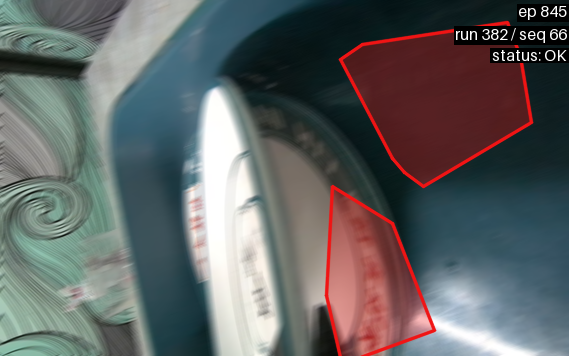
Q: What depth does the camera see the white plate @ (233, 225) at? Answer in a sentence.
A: The distance between the lens and the white plate @ (233, 225) is 17.1 centimeters.
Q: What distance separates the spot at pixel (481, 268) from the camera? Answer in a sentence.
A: The estimated depth of the spot at pixel (481, 268) from the camera is 10.6 centimeters.
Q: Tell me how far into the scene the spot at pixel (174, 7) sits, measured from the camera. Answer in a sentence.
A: The spot at pixel (174, 7) sits 26.2 centimeters from the camera.
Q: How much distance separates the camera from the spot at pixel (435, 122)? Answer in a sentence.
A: From the lens, the spot at pixel (435, 122) is about 10.9 centimeters away.
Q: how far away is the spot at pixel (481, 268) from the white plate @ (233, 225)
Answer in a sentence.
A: A straight line from the white plate @ (233, 225) to the spot at pixel (481, 268) would be 13.8 centimeters long.
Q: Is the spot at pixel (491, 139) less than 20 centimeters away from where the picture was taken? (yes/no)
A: Yes.
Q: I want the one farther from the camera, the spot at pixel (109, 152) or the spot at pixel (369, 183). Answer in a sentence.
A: As for the spot at pixel (109, 152) and the spot at pixel (369, 183), the farther away is the spot at pixel (109, 152).
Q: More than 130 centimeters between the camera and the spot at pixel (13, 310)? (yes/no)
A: No.
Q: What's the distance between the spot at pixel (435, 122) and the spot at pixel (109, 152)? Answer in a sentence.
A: The real-world distance between the spot at pixel (435, 122) and the spot at pixel (109, 152) is approximately 24.6 centimeters.
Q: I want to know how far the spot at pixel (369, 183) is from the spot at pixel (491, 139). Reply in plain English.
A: Straight-line distance, the spot at pixel (369, 183) to the spot at pixel (491, 139): 5.1 centimeters.
